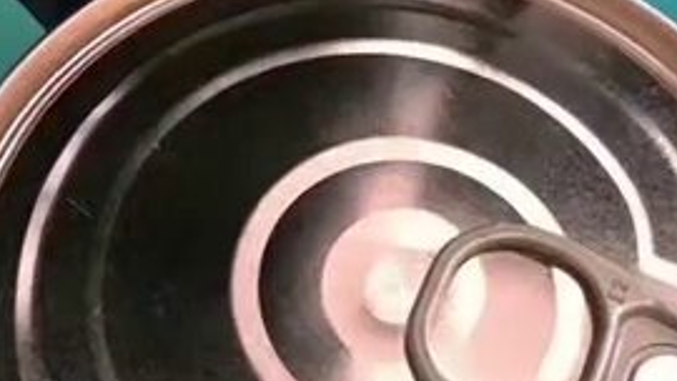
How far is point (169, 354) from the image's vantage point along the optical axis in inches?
3.27

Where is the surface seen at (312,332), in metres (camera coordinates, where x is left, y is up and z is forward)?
(0.003, -0.015, 0.086)

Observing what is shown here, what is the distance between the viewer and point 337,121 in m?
0.10

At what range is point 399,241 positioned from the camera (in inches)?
3.55

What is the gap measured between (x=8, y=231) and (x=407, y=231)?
4.2 centimetres

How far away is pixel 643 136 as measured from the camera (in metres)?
0.09

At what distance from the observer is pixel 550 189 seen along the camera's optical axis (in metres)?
0.09

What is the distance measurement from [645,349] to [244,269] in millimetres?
42

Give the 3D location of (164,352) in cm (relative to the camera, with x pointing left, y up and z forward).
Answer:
(1.8, -1.7, 8.3)

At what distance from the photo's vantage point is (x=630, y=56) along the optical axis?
0.297 feet

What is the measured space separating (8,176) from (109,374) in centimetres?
2.3

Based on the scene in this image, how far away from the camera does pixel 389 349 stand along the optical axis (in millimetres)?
85

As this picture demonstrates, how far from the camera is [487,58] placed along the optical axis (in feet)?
0.31

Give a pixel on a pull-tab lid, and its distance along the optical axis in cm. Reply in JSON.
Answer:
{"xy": [387, 314], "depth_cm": 8.7}
